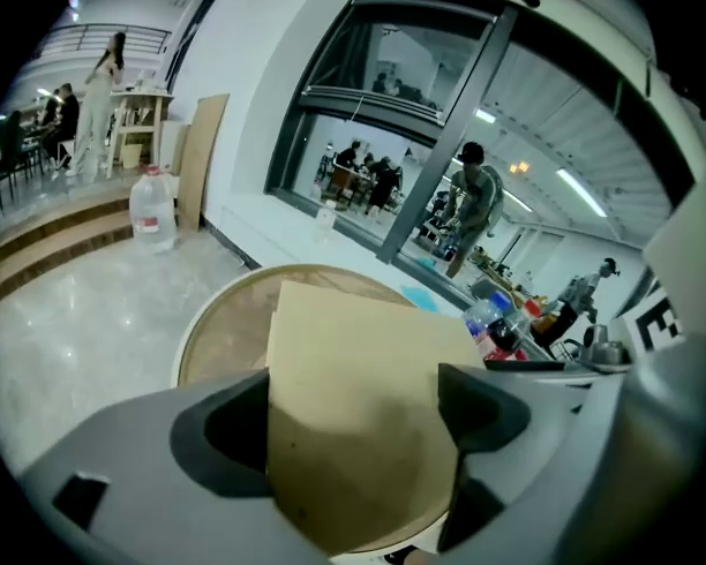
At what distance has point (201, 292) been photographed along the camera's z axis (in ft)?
2.397

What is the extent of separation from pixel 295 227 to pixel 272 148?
572mm

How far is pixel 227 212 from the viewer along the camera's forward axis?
0.892 metres

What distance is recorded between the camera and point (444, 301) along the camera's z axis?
79.4 cm

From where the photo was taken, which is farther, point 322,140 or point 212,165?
point 322,140

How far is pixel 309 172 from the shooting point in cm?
119.9

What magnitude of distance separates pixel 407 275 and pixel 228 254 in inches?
43.82

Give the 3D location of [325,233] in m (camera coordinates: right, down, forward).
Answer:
(-0.119, -0.215, 0.740)

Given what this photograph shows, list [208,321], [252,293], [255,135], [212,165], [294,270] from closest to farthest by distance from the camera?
1. [208,321]
2. [252,293]
3. [294,270]
4. [255,135]
5. [212,165]

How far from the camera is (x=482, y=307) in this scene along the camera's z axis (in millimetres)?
285

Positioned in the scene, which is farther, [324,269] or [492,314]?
[324,269]

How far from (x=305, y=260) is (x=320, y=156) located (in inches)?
39.94

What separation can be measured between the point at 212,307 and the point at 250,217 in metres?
0.749

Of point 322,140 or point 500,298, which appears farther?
point 322,140

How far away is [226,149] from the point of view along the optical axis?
729mm

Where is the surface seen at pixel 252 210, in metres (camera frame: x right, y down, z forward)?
(-0.571, -0.410, 0.866)

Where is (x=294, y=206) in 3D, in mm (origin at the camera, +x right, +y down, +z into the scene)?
(-371, -483, 1029)

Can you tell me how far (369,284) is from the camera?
0.558 metres

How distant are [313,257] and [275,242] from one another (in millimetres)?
210

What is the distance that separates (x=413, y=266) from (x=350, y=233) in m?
0.385

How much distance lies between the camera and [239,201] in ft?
2.939

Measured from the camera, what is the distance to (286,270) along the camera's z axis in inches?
17.03

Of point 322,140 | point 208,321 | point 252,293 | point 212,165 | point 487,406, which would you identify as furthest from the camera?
point 322,140
